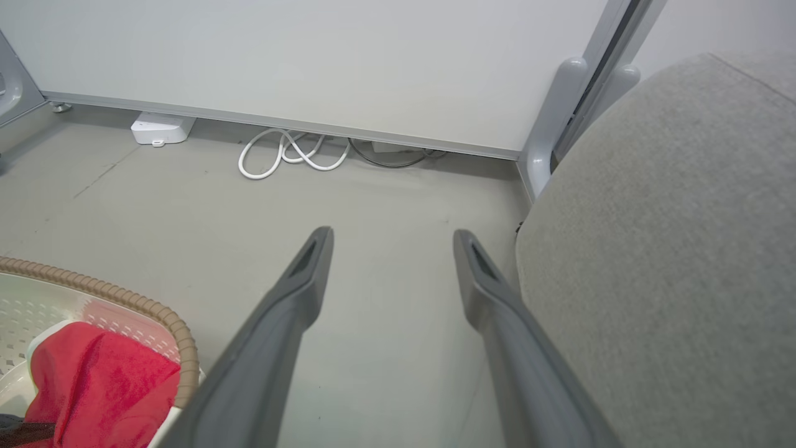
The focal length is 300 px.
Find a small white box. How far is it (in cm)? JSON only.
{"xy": [161, 127], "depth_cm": 56.9}
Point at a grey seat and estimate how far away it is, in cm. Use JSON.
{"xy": [671, 249], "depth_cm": 13.9}
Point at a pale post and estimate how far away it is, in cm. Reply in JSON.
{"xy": [560, 118], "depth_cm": 47.6}
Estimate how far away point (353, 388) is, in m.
0.329
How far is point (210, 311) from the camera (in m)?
0.369
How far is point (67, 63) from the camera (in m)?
0.490
